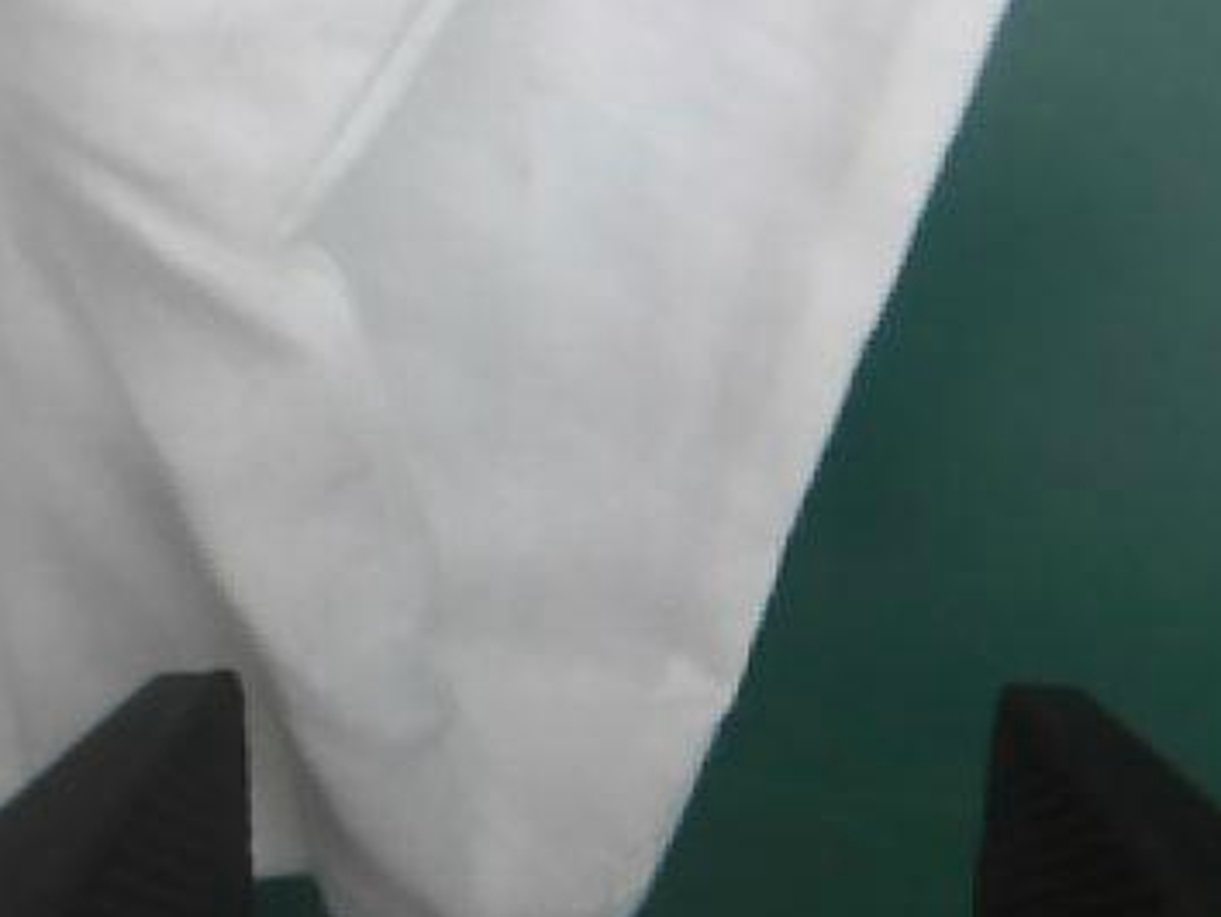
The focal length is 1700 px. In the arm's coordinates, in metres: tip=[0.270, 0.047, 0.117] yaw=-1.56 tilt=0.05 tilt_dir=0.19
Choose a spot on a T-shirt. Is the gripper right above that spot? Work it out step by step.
T-shirt: pixel (501, 784)
Going straight down, the gripper lands at: (614, 592)
Error right in the picture ≈ -0.009 m
Error up in the picture ≈ -0.017 m
Picture right, in the arm's axes = (cos(yaw), sin(yaw)) = (cos(-1.56), sin(-1.56)) = (0.011, -1.000)
Picture up, in the arm's axes = (-sin(yaw), cos(yaw)) = (1.000, 0.011)
Move = error right × picture right + error up × picture up = -0.009 × (0.011, -1.000) + (-0.017) × (1.000, 0.011) = (-0.017, 0.009) m
Goal = tip + move = (0.270, 0.047) + (-0.017, 0.009) = (0.253, 0.056) m
Length of the move = √((-0.017)² + 0.009²) = 0.019 m
Lined up (within 0.02 m)? 0.019 < 0.02, so yes
